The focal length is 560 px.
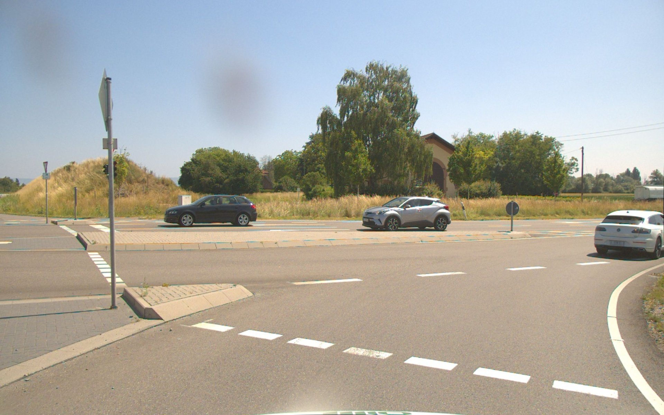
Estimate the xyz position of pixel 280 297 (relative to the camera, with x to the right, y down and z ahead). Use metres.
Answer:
(-0.91, 1.42, 8.94)

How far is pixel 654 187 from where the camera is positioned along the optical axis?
72.7m

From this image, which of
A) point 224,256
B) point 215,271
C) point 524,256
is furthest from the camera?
point 524,256

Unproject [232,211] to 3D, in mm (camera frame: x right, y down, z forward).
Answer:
(-4880, 320, 25960)

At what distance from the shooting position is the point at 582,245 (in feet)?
69.3

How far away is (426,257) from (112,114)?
10.1 m

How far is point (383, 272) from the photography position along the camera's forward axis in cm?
1237

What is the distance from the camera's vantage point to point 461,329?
6.97 meters

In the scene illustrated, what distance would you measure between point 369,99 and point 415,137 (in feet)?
22.0

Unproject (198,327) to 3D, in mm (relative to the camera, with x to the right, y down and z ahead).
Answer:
(-1649, 1393, 6621)

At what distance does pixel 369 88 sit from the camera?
63.9 m

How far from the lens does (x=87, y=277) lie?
10597 millimetres

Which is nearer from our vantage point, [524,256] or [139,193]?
[524,256]

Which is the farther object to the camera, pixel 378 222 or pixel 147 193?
pixel 147 193

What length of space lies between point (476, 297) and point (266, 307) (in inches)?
147

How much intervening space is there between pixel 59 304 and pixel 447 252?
1167 cm

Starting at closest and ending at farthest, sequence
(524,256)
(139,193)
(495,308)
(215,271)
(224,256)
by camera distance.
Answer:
(495,308)
(215,271)
(224,256)
(524,256)
(139,193)

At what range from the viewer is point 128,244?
1581 cm

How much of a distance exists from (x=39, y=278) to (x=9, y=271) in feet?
4.64

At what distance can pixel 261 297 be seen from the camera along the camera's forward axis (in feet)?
29.0

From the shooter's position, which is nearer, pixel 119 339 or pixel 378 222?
pixel 119 339

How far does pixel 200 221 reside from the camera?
25.4 metres

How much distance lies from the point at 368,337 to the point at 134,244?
11.1 metres
